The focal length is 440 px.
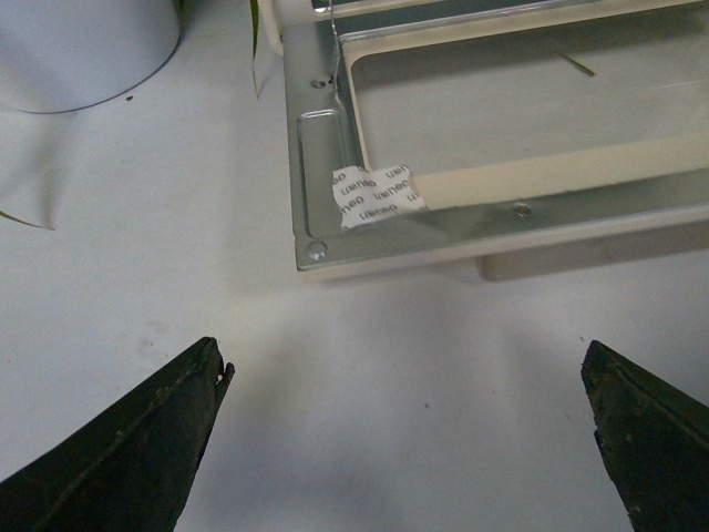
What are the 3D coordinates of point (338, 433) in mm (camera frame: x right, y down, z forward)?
(-6, 59, 162)

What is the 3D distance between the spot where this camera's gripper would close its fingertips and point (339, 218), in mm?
70

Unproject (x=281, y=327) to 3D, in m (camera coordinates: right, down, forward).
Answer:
(-0.031, 0.023, 0.188)

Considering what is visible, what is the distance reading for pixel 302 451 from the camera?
0.525 feet

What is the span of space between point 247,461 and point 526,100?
227mm

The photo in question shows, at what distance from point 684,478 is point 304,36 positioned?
23.2cm

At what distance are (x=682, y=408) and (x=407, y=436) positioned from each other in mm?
99

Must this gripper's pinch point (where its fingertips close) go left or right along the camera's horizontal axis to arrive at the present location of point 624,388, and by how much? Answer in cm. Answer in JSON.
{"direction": "right", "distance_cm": 4.1}

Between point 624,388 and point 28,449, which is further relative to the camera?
point 28,449

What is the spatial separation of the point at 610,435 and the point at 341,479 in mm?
95

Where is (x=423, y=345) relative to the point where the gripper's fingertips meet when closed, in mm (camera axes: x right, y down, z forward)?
(18, 11, 77)

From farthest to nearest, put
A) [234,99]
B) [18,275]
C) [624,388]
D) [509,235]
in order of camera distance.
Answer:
[234,99]
[18,275]
[509,235]
[624,388]

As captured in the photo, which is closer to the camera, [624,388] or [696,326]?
[624,388]

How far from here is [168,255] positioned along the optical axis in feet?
0.704

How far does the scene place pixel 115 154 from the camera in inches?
10.21

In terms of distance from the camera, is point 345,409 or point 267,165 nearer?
point 345,409

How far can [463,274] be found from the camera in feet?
0.640

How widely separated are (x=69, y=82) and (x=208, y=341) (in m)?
0.255

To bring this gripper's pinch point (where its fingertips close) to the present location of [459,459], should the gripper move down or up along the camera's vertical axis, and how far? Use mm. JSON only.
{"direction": "down", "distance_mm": 47}

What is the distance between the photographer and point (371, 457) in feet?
0.516

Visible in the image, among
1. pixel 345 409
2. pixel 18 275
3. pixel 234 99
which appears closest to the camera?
pixel 345 409

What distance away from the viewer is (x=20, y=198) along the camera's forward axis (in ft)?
0.806

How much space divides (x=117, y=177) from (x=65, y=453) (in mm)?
220

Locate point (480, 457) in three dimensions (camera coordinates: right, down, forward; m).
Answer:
(0.044, 0.065, 0.154)

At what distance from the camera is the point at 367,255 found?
14.9 centimetres

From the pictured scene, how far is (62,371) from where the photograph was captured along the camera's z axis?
0.185m

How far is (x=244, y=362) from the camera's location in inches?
7.11
